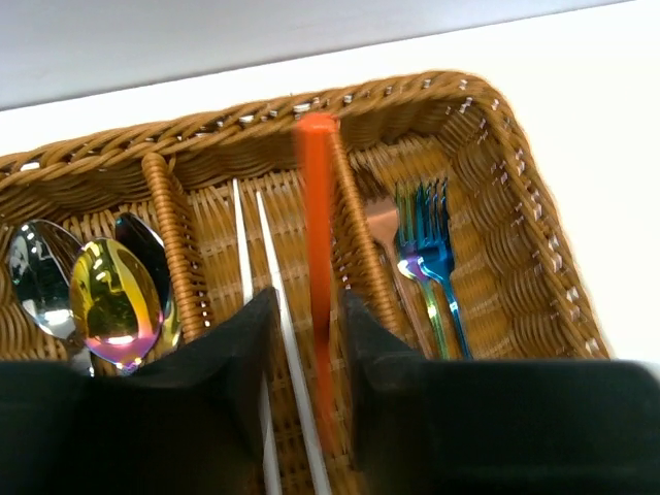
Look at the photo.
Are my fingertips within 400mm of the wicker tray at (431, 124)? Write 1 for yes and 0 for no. 1
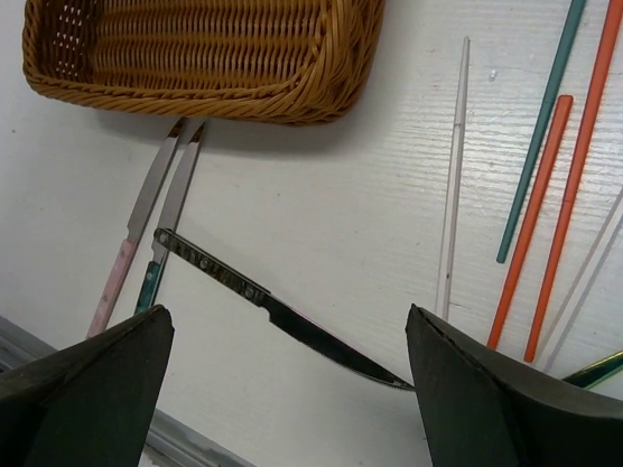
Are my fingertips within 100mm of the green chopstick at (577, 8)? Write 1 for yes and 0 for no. 0
